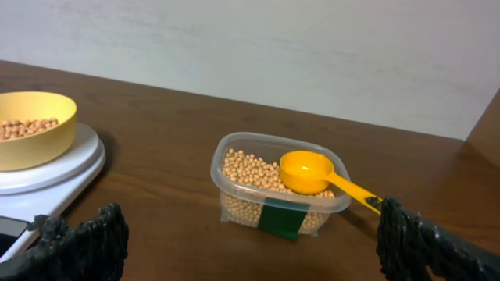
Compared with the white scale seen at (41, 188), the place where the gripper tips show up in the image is lower.
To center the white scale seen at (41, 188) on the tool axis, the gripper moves 8.9 inches to the left and 3.6 inches down.
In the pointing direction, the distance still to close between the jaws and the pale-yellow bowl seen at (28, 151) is 5.9 inches.
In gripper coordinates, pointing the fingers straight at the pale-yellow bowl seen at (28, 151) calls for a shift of 8.7 inches to the left and 1.8 inches down.
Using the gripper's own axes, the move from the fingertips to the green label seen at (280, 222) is 1.4 inches to the right, 5.0 inches down and 5.7 inches forward.
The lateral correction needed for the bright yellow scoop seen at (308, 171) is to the right.
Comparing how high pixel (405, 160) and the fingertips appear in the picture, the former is higher.
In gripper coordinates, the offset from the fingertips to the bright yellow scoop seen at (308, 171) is 3.0 inches to the right, 3.9 inches down and 8.1 inches forward.
